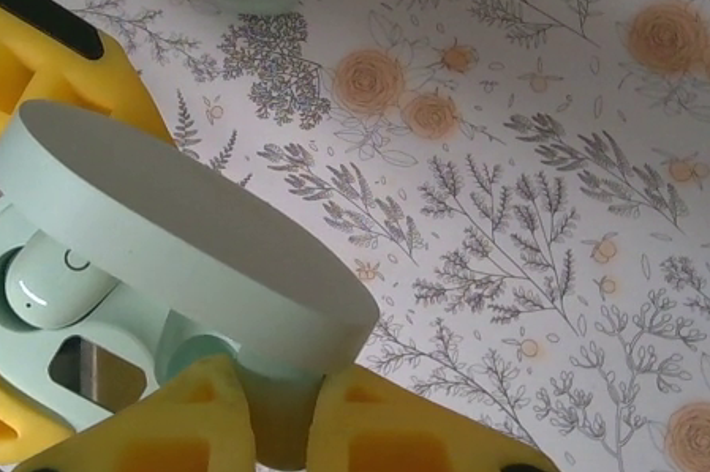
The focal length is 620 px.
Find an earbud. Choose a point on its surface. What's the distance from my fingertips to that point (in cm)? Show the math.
Where the fingertips would meet: pixel (279, 396), depth ≈ 9.3 cm
Earbud: pixel (54, 288), depth ≈ 9.6 cm
Ahead = object depth - fingertip depth = 9.6 - 9.3 = 0.3 cm
Right of the fingertips ≈ -3.5 cm
Down from the fingertips ≈ -1.6 cm
Total distance = √(ahead² + right² + down²) = √(0.3² + (-3.5)² + (-1.6)²) = 3.9 cm
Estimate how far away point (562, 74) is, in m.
0.355
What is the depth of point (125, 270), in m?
0.071
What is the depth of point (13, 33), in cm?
10.5
